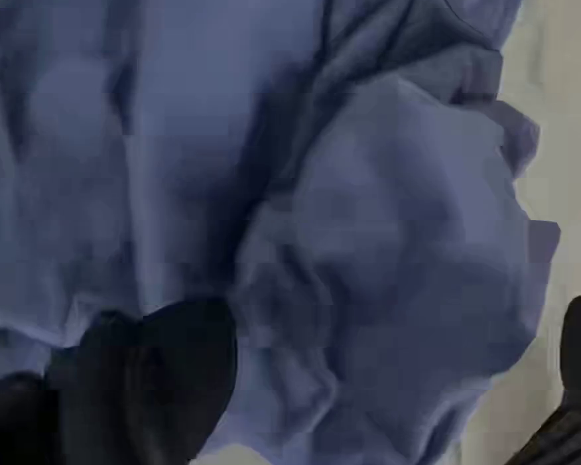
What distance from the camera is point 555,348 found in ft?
0.728

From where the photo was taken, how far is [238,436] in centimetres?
14.7

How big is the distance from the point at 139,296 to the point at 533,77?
0.262m

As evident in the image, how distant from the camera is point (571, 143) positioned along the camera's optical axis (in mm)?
216

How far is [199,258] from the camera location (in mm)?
140

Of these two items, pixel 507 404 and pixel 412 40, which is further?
pixel 507 404

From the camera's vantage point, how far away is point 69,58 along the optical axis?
12.7 centimetres

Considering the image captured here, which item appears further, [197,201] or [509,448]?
[509,448]

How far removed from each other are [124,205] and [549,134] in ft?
0.835

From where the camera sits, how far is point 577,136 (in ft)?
0.711

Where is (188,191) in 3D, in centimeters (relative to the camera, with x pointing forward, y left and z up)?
(13.6, 3.7, 1.3)

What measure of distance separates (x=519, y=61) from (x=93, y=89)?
24.6 centimetres

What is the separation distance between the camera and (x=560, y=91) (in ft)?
0.687

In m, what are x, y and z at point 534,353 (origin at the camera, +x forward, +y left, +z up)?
(0.216, -0.157, -0.094)

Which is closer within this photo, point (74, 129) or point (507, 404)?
point (74, 129)

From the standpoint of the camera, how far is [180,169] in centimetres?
13.3

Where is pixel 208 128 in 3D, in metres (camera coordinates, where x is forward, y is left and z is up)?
(0.133, 0.031, 0.036)

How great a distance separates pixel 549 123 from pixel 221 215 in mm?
221

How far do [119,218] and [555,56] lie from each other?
294 millimetres

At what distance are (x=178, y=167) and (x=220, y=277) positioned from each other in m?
0.042

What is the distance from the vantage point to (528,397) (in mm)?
217
